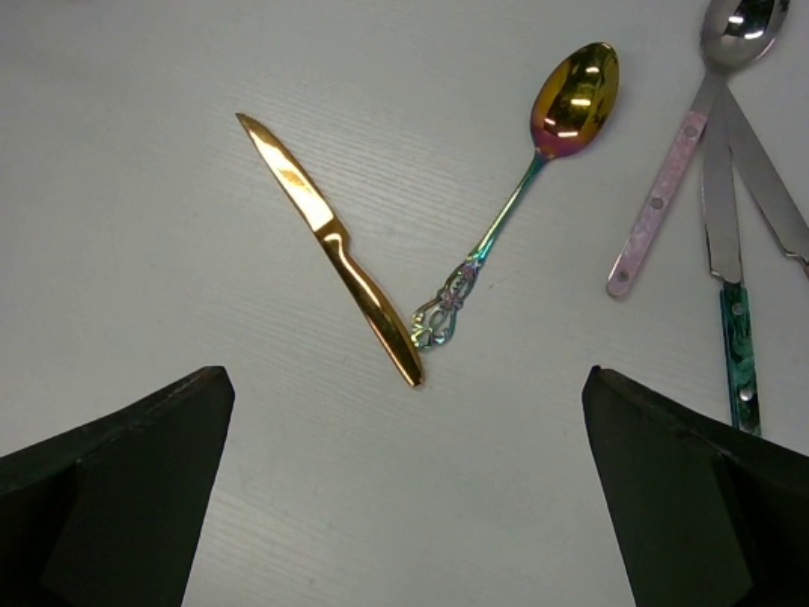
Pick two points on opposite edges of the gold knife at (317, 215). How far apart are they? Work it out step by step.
Real span ≈ 20.0 cm
Opposite edges: (258, 122), (422, 378)
Span in the image = √((422 − 258)² + (378 − 122)²) = 304 px
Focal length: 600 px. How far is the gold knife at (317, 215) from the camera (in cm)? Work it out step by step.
Depth = focal length × real span / span in the image = 600 × 20.0 / 304 = 39.5 cm
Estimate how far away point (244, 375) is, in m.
0.37
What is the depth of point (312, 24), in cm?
39.8
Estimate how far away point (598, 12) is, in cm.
36.5
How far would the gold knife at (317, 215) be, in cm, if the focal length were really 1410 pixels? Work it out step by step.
Depth = focal length × real span / span in the image = 1410 × 20.0 / 304 = 92.8 cm
